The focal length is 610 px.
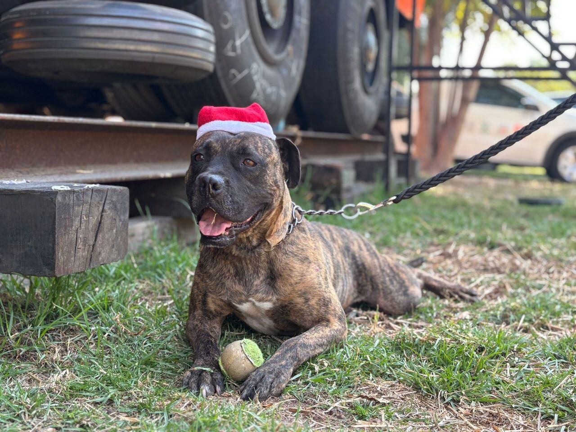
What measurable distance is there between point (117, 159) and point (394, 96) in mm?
6543

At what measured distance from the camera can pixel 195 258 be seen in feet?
12.7

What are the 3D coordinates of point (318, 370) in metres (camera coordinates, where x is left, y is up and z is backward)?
(-0.12, -0.63, -2.47)

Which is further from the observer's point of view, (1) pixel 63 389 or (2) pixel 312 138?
(2) pixel 312 138

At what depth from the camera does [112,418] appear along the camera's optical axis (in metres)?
2.02

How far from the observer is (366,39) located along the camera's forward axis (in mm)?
7340

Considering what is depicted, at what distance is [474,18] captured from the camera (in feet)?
46.8

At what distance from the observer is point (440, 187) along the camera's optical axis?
9.98 meters

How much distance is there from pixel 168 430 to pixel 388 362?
105 cm

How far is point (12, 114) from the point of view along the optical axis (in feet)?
9.55

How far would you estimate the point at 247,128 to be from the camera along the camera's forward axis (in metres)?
2.63

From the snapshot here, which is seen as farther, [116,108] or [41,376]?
[116,108]

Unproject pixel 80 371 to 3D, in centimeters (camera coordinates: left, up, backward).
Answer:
(81, -60, -237)

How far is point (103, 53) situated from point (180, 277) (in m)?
1.32

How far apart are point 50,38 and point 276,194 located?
5.27ft

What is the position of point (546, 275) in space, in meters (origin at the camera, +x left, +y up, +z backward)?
(-1.81, -0.42, -4.26)

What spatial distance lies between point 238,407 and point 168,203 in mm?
2554

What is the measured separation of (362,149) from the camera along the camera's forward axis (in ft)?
27.7

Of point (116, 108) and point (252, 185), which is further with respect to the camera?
point (116, 108)

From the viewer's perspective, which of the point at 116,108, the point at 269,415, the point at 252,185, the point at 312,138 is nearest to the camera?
the point at 269,415

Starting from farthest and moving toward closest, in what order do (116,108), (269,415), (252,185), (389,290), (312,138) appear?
1. (312,138)
2. (116,108)
3. (389,290)
4. (252,185)
5. (269,415)

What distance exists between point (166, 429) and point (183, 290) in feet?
4.87

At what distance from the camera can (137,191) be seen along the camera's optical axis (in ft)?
15.0
